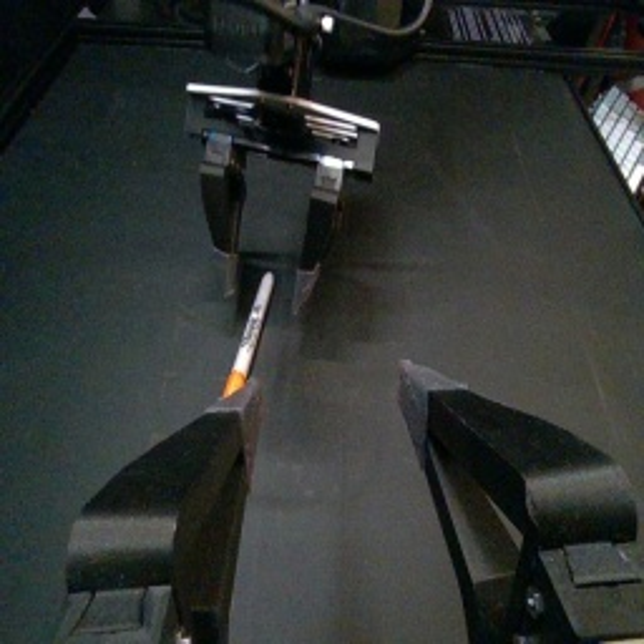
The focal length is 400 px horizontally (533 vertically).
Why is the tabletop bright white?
The tabletop isn't white; it is a dark, nearly black colour.

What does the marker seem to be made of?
Plastic, by the look of it.

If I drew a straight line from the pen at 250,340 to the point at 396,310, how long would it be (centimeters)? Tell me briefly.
Around 12.9 cm, point to point.

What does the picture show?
Two black robot grippers face each other over a dark surface, with a white and orange marker lying between them.

